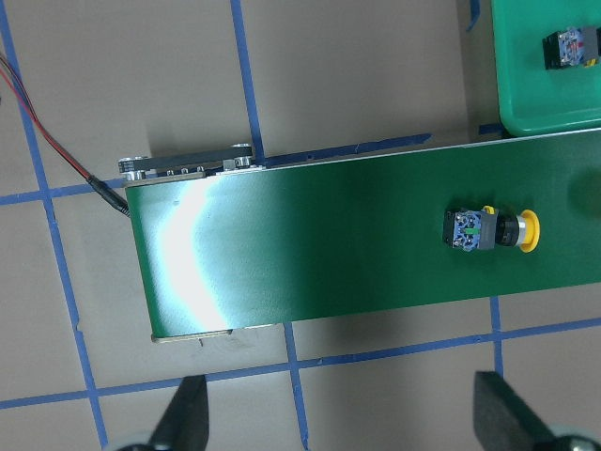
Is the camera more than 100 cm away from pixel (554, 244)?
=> no
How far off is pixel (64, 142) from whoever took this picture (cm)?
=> Pixel (64, 142) sits 46.9 cm from the camera.
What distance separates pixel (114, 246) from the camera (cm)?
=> From where the picture was taken, pixel (114, 246) is about 48.7 cm away.
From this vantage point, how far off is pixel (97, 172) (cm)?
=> Measured from the camera, pixel (97, 172) is 47.4 cm away.
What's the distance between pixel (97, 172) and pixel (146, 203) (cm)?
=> Measured point to point, pixel (97, 172) and pixel (146, 203) are 10.7 cm apart.
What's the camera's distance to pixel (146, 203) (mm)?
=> Pixel (146, 203) appears at a camera distance of 409 mm.
